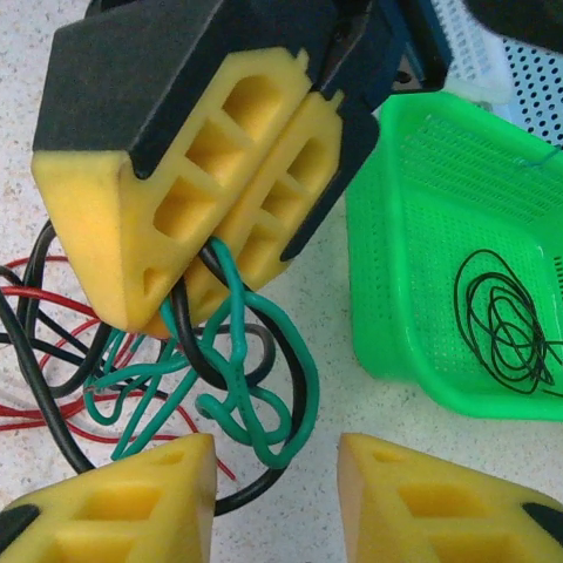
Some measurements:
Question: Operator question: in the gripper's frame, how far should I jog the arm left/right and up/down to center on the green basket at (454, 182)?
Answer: Right: 187 millimeters, then down: 40 millimeters.

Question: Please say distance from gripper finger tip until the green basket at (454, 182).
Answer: Approximately 446 millimeters.

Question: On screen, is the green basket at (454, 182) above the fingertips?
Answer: Yes.

